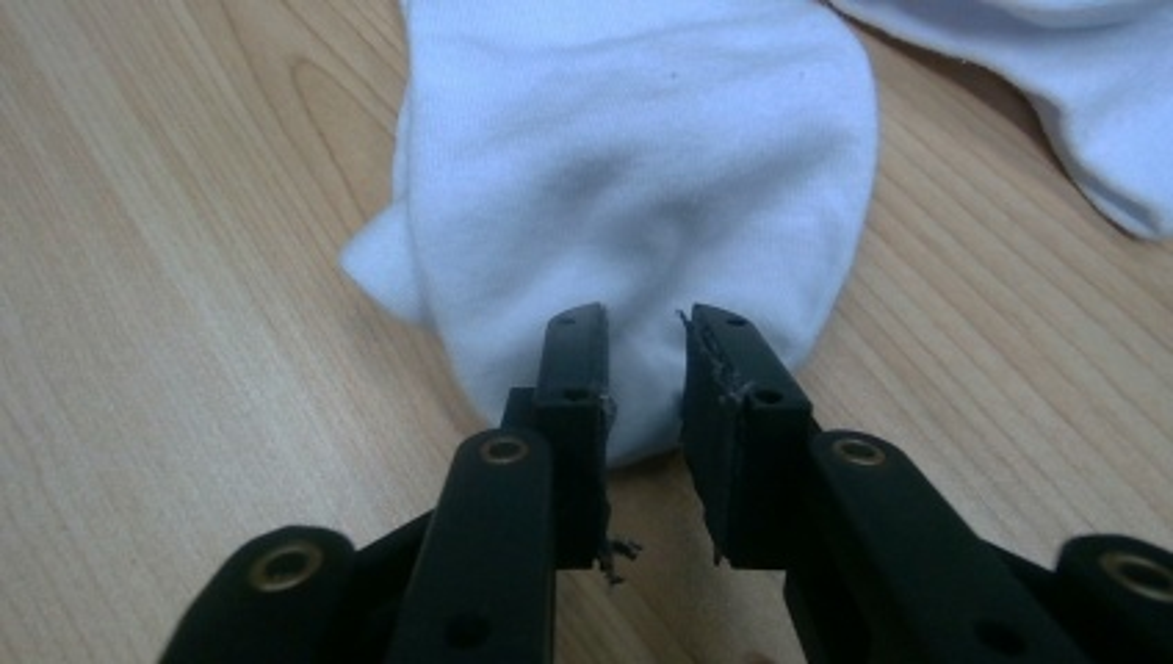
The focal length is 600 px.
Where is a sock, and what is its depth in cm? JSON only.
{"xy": [632, 167], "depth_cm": 9.8}
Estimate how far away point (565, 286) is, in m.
0.10
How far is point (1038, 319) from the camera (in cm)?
12.4
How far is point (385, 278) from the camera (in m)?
0.10
